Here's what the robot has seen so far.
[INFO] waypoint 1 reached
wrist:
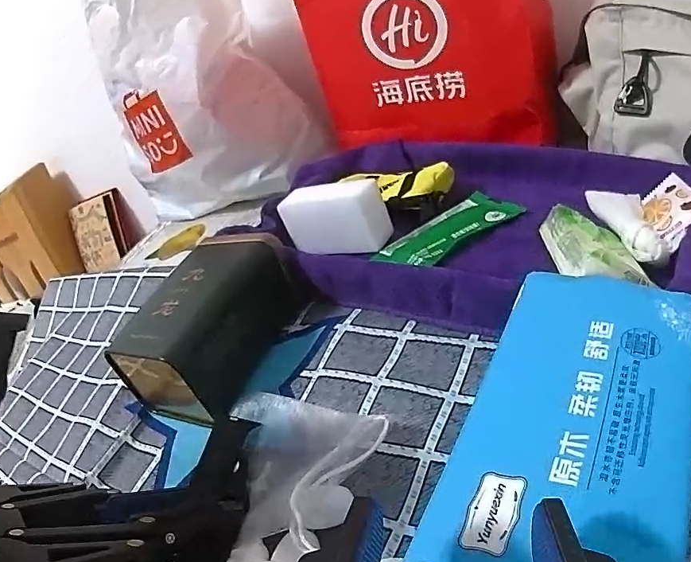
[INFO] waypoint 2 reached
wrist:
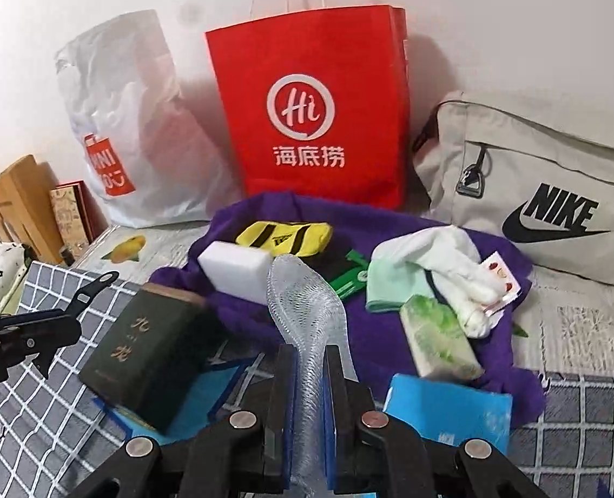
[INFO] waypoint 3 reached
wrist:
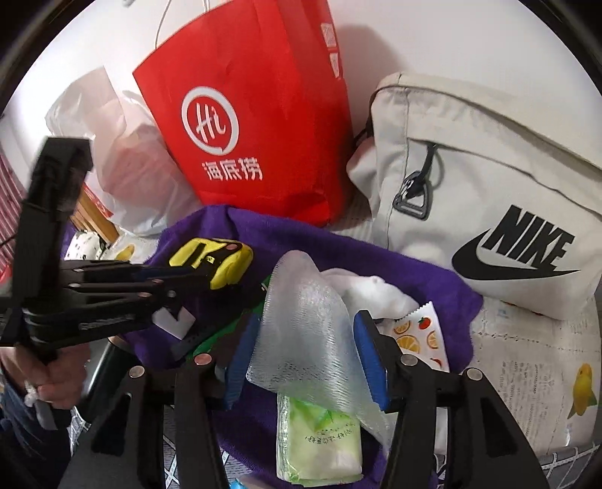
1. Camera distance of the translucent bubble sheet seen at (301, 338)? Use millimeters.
123 mm
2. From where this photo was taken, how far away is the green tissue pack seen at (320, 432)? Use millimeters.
112 mm
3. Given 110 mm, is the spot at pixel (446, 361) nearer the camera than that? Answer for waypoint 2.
no
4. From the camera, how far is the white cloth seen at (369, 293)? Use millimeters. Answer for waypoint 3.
148 mm
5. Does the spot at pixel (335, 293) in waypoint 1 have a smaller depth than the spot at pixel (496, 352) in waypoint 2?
no
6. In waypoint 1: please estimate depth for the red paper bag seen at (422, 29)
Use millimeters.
414 mm
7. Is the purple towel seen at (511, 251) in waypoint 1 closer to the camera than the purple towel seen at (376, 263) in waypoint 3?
no
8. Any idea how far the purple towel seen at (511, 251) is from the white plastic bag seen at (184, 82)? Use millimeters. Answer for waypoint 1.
364 mm
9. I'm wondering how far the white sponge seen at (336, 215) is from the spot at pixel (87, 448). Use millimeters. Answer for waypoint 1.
252 mm
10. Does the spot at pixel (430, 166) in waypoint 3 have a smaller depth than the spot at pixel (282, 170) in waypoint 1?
yes
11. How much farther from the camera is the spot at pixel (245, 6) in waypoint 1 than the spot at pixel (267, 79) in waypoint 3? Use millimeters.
437 mm
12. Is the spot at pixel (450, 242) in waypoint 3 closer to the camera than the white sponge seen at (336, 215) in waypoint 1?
yes
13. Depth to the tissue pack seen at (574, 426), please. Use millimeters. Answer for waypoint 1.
146 mm
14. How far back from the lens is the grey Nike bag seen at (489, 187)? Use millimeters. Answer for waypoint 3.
127 mm
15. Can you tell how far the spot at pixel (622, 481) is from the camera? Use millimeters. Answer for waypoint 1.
124 mm
